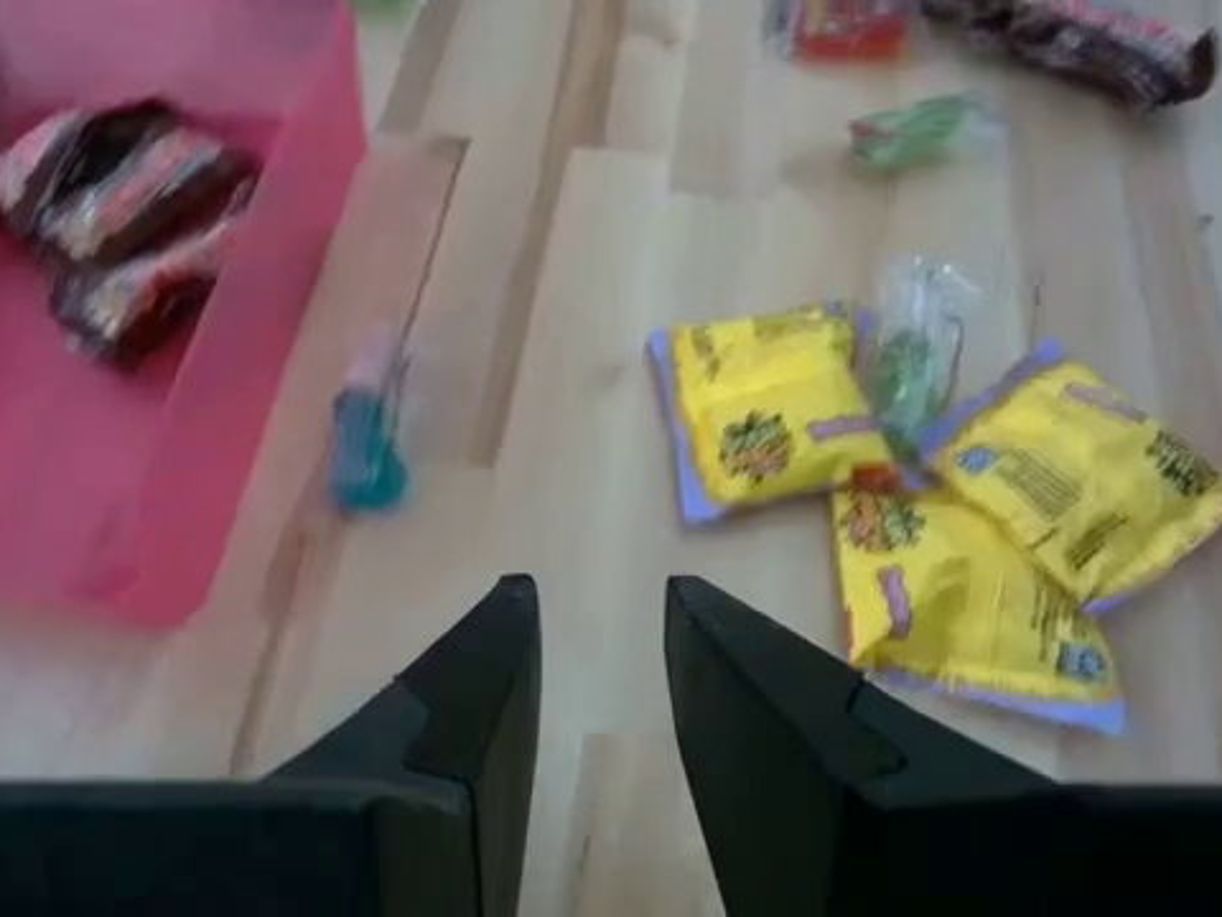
1. Tell me the distance between the camera and the yellow candy packet at pixel x=780, y=421. Report lengths in centimeters. Return JSON.
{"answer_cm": 26.4}
2. the yellow candy packet at pixel x=780, y=421 how wide
Report lengths in centimeters. Return JSON.
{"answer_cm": 5.7}
